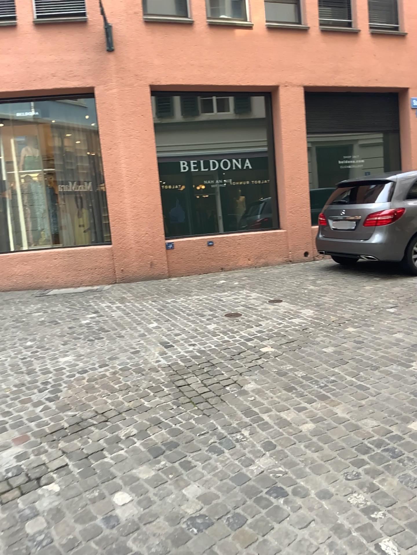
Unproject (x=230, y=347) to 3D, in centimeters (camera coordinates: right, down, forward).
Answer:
(21, 70, 429)

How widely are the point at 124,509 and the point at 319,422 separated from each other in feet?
4.20

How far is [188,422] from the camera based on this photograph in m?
2.94

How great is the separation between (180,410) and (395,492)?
143cm

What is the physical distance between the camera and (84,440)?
2.80 m

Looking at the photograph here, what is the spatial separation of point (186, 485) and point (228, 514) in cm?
29

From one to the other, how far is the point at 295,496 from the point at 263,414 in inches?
32.1

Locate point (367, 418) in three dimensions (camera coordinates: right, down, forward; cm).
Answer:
(97, 90, 282)

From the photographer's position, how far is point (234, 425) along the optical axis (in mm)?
2891

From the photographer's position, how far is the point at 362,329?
4.39m

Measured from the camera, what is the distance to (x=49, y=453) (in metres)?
2.68

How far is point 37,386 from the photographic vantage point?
141 inches

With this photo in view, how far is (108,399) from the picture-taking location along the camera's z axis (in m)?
3.33

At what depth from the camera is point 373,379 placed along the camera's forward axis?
3.33 meters

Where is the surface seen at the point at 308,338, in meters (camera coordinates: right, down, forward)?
(0.95, 0.63, 4.33)

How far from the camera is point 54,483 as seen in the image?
2.40 metres
